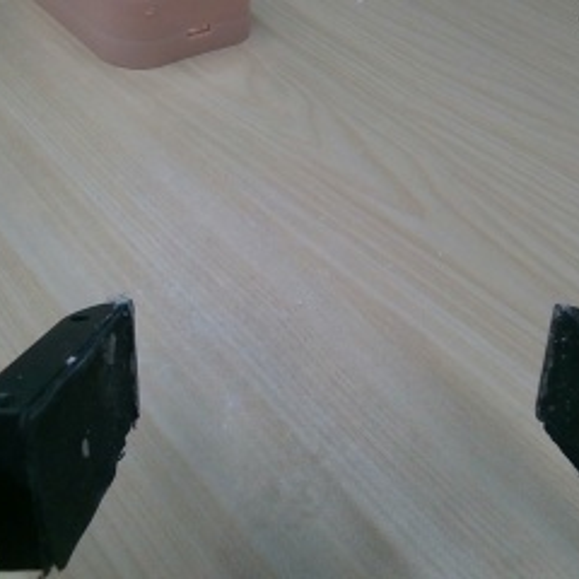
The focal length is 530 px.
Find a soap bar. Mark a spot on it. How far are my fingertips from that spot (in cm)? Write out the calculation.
Where the fingertips would meet: at (327, 319), depth ≈ 11.2 cm
Soap bar: at (143, 32), depth ≈ 23.5 cm
Ahead = object depth - fingertip depth = 23.5 - 11.2 = 12.3 cm
Right of the fingertips ≈ -7.3 cm
Down from the fingertips ≈ -12.2 cm
Total distance = √(ahead² + right² + down²) = √(12.3² + (-7.3)² + (-12.2)²) = 18.8 cm
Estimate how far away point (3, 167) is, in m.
0.192
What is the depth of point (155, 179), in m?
0.200
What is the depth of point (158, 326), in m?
0.160
